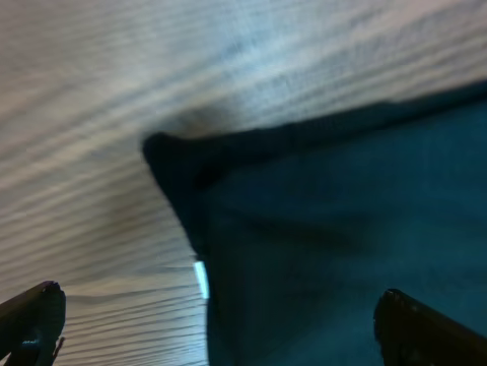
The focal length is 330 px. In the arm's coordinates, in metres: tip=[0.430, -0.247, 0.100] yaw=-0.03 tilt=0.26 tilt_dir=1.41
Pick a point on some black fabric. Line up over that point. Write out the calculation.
Black fabric: at (341, 206)
Going straight down, the gripper lands at: (214, 203)
Gap right in the picture ≈ 0.078 m
Gap up in the picture ≈ -0.001 m
Picture right, in the arm's axes = (cos(yaw), sin(yaw)) = (cos(-0.03), sin(-0.03)) = (1.000, -0.030)
Picture up, in the arm's axes = (-sin(yaw), cos(yaw)) = (0.030, 1.000)
Move = gap right × picture right + gap up × picture up = 0.078 × (1.000, -0.030) + (-0.001) × (0.030, 1.000) = (0.078, -0.003) m
Target = tip + move = (0.430, -0.247) + (0.078, -0.003) = (0.508, -0.250) m
Length of the move = √(0.078² + (-0.003)²) = 0.078 m
Lined up to begin with (within 0.02 m)? 0.078 ≥ 0.02, so no
